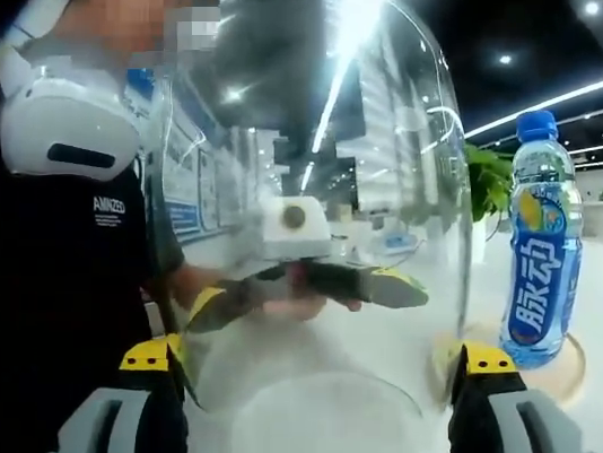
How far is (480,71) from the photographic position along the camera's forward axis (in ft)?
6.427

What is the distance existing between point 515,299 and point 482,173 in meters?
0.383

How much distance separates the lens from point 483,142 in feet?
12.872

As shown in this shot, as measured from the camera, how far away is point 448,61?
79.22 inches

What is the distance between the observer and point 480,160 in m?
0.390

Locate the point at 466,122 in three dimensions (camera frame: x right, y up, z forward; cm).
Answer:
(302.1, 195.6, 333.9)

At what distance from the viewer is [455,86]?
2.466 meters

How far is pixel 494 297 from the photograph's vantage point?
0.277m

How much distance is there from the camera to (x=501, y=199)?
0.371m

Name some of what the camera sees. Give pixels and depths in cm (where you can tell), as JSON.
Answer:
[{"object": "bottle", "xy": [541, 255]}, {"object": "cover", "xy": [331, 176]}, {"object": "green plant", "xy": [489, 176], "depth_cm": 38.4}, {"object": "black shirt", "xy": [82, 278]}]

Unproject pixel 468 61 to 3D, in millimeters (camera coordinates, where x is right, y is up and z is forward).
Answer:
(2004, 2070, 1872)

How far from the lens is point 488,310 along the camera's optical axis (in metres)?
0.244
